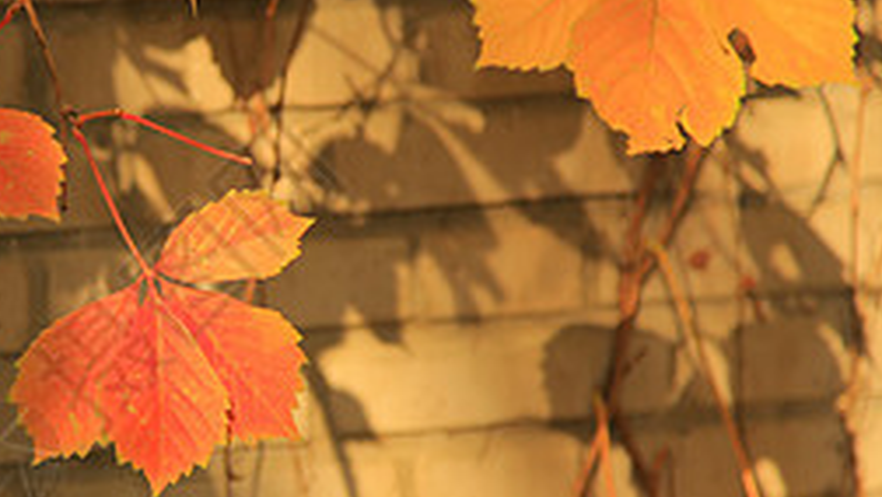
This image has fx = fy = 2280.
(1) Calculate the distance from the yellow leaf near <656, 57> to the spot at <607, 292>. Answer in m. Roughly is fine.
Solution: 0.28m
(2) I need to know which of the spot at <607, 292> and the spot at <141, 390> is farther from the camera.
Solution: the spot at <607, 292>
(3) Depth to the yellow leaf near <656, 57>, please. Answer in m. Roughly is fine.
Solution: 1.07m
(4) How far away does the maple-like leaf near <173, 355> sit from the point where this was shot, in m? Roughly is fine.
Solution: 1.07m
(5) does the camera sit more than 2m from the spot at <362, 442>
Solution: no
